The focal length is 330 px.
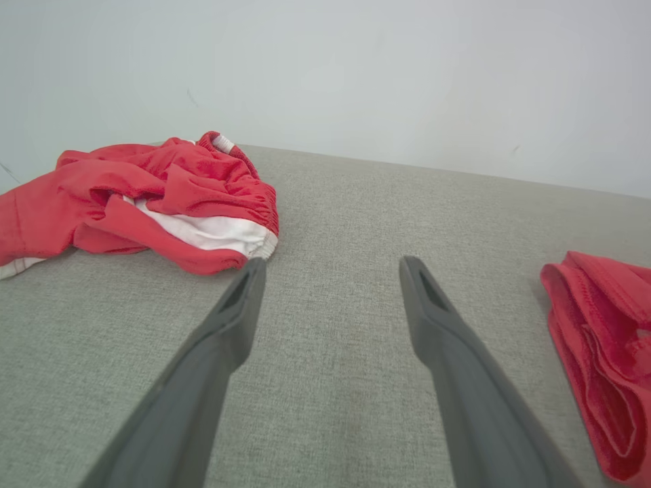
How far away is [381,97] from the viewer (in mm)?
556

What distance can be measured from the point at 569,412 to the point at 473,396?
16.3 centimetres

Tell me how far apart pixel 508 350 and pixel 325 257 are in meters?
0.137

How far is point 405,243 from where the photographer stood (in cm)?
27.1

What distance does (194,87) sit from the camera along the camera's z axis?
0.573m

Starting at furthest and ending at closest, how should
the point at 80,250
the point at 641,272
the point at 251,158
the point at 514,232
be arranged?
the point at 251,158 → the point at 514,232 → the point at 80,250 → the point at 641,272

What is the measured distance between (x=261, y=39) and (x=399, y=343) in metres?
0.525

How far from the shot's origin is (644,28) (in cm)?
46.8

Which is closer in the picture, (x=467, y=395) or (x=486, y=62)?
(x=467, y=395)

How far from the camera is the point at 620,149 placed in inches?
22.03

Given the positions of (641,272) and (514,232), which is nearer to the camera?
(641,272)

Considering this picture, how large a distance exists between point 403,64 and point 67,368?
563mm

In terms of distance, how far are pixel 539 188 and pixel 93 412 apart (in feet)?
1.581

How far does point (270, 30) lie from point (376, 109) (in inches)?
8.09

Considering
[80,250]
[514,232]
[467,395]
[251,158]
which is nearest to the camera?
[467,395]

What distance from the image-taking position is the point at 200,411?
65 mm

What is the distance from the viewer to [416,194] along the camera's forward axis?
35.1cm

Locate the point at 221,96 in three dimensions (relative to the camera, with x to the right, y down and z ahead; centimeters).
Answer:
(-17.8, -25.4, 57.8)

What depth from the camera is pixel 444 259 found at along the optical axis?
0.849 feet

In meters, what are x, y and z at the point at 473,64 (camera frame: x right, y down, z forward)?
(0.232, -0.280, 0.518)

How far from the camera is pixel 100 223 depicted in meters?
0.213

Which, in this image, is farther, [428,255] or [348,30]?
[348,30]

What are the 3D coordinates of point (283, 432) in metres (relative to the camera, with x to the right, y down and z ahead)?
(-0.021, 0.093, 0.159)
